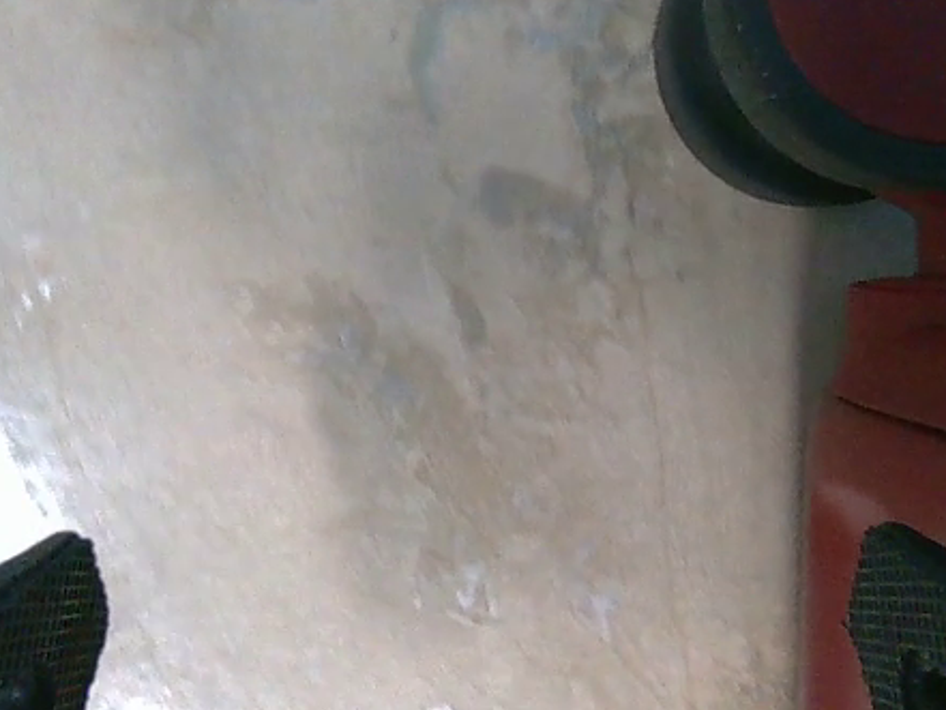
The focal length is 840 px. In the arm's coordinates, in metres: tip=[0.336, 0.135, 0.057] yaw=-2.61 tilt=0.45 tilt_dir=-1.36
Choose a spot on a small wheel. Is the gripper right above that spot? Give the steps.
Small wheel: at (717, 134)
Going straight down, the gripper lands at: (435, 467)
Gap right in the image ≈ 0.037 m
Gap up in the image ≈ 0.053 m
Image right, in the arm's axes = (cos(yaw), sin(yaw)) = (cos(-2.61), sin(-2.61)) = (-0.862, -0.507)
Image up, in the arm's axes = (-sin(yaw), cos(yaw)) = (0.507, -0.862)
Move = gap right × image right + gap up × image up = 0.037 × (-0.862, -0.507) + 0.053 × (0.507, -0.862) = (-0.005, -0.064) m
Target = tip + move = (0.336, 0.135) + (-0.005, -0.064) = (0.331, 0.071) m
Distance to move = √((-0.005)² + (-0.064)²) = 0.064 m
Lined up (within 0.02 m)? 0.064 ≥ 0.02, so no
